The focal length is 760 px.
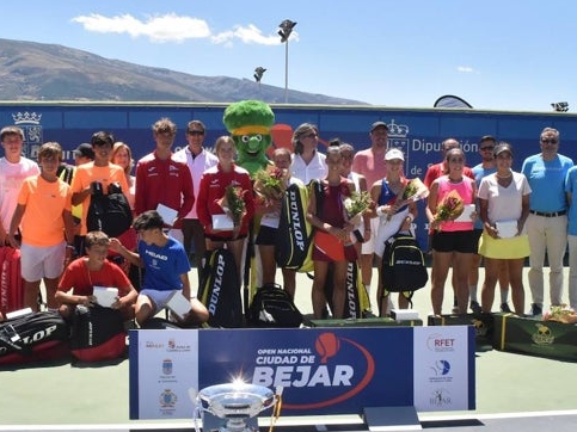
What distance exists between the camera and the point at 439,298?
7761 millimetres

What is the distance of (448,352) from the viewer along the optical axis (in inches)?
195

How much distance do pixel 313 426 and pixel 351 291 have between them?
2.55 meters

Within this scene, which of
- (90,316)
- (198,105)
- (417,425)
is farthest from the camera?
(198,105)

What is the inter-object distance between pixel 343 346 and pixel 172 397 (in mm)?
1127

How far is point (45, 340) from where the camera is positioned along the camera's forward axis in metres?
6.34

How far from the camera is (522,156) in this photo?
541 inches

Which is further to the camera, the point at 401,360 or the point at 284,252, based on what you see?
the point at 284,252

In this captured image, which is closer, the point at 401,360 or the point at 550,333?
the point at 401,360

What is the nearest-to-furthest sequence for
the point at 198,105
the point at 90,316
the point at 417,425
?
the point at 417,425 → the point at 90,316 → the point at 198,105

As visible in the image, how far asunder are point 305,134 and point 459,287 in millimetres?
2213

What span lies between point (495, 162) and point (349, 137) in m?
4.40

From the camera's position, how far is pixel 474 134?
1347cm

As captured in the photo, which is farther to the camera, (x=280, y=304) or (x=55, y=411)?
(x=280, y=304)

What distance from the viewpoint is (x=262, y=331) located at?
4779 millimetres

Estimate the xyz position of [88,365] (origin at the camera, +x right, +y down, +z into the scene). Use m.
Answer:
(-1.66, 1.25, 6.30)

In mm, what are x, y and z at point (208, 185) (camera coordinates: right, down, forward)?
(-745, -283, 7084)

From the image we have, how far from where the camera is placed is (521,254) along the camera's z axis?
7723 mm

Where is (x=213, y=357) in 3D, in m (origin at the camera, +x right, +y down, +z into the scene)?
(-0.47, 0.89, 4.74)

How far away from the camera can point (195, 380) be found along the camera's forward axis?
15.4 feet

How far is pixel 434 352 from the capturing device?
16.2 feet

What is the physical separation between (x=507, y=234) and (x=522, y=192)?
52 centimetres

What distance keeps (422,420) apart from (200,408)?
1437 millimetres
